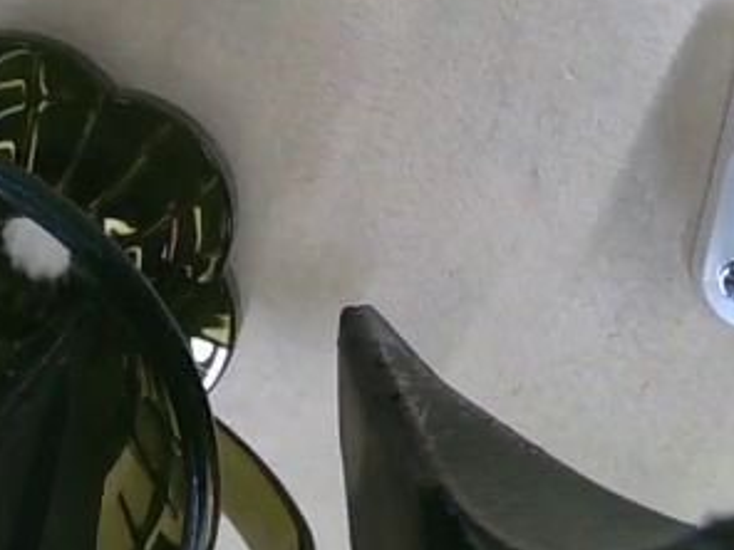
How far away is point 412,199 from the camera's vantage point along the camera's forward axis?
207mm

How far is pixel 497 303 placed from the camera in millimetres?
217

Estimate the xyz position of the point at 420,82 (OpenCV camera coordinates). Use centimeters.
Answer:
(1.1, -3.9, 19.7)

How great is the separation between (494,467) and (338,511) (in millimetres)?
158

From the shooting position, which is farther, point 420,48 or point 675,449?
point 675,449

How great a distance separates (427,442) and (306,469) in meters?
0.146

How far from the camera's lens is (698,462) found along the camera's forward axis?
23.3 cm

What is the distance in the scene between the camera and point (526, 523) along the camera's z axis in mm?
73

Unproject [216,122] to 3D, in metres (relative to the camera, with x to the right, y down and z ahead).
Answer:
(-0.032, -0.032, 0.200)

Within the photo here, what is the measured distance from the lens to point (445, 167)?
0.669 ft

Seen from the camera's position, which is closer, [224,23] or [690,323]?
[224,23]

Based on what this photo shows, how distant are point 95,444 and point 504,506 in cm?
6.7

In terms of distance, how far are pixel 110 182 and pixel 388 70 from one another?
0.199 ft

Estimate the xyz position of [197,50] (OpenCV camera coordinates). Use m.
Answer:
(-0.035, -0.046, 0.194)

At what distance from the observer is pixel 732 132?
0.196 meters

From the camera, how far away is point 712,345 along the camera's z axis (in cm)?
22.1

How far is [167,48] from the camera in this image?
0.634 ft

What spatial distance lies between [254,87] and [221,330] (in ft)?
0.172

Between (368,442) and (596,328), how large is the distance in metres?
0.127

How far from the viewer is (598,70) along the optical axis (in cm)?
19.6
